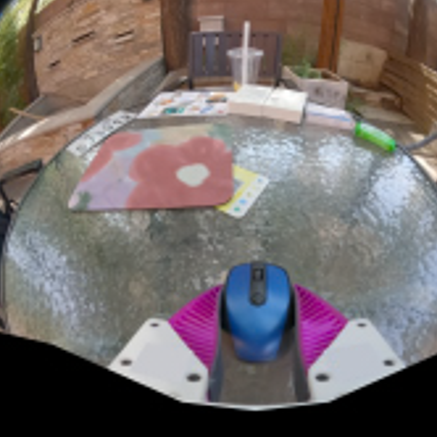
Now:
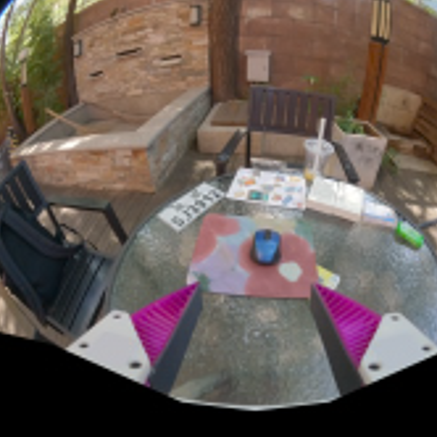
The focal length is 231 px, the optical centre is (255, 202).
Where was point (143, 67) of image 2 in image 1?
[97, 48]
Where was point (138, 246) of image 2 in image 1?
[42, 180]
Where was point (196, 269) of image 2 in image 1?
[81, 189]
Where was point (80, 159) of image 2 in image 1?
[37, 144]
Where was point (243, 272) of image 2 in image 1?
[131, 182]
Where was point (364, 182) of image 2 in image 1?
hidden
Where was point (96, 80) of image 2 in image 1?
[54, 70]
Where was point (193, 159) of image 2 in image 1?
hidden
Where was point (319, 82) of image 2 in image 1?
hidden
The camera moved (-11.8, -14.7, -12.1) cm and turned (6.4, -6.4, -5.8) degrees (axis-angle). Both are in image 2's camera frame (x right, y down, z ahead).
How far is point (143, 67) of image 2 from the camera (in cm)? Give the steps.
In image 1: (97, 48)
Lens distortion: too large to triangulate
Estimated depth: about 267.3 cm
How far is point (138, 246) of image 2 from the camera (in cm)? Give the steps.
In image 1: (42, 180)
Lens distortion: too large to triangulate
Estimated depth: about 46.9 cm
